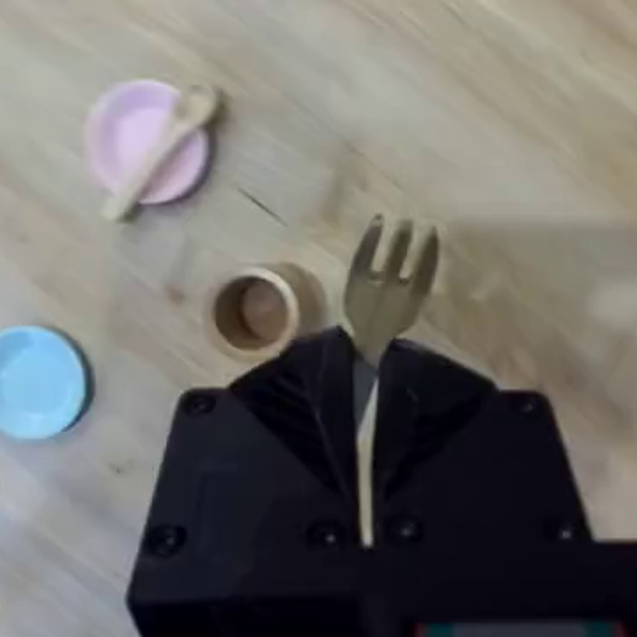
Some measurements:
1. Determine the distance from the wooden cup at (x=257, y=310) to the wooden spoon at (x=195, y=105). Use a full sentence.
The distance separating the wooden cup at (x=257, y=310) and the wooden spoon at (x=195, y=105) is roughly 5 inches.
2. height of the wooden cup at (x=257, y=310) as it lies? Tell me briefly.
The wooden cup at (x=257, y=310) rises 2 inches from the table.
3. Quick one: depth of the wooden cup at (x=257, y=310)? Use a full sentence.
The range from the camera to the wooden cup at (x=257, y=310) is 16 inches.
